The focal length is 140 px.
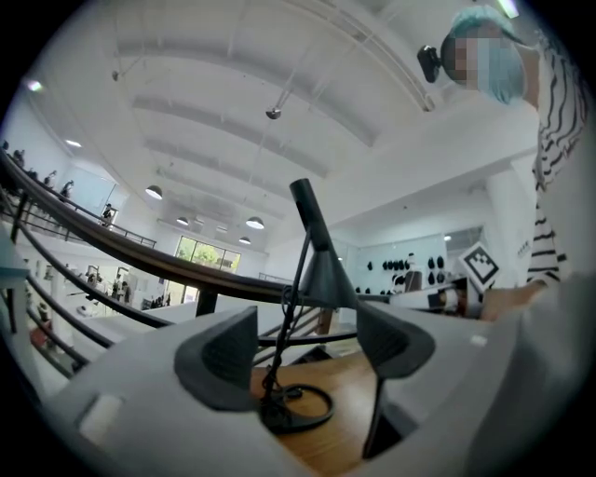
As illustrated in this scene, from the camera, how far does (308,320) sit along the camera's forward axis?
2176mm

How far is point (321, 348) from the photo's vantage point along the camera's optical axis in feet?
5.846

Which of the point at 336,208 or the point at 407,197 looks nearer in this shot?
the point at 407,197

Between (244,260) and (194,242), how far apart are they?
8.462 feet

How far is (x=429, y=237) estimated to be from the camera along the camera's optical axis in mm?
2762

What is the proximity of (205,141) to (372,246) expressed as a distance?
18.962 feet

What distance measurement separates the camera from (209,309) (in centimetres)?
42.0

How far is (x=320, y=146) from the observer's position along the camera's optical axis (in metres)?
2.880

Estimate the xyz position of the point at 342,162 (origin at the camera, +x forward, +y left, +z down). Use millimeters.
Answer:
(3191, -954, -1843)

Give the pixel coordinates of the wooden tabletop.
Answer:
(344, 438)

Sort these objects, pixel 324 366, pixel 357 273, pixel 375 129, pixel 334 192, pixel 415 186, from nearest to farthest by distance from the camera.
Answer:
pixel 324 366, pixel 415 186, pixel 375 129, pixel 334 192, pixel 357 273

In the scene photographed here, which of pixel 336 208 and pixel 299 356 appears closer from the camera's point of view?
pixel 299 356

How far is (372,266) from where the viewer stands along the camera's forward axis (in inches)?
159.92

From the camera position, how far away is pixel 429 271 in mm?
2557

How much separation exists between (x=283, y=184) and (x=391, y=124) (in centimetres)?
335.3

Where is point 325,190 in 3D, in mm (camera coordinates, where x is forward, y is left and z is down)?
(3729, -597, -1271)

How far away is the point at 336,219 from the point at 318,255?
275.0 centimetres

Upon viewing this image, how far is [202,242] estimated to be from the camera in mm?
5811

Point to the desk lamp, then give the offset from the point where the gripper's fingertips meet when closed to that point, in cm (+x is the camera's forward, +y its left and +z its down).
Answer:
[326, 275], offset (16.2, -3.7, 2.3)
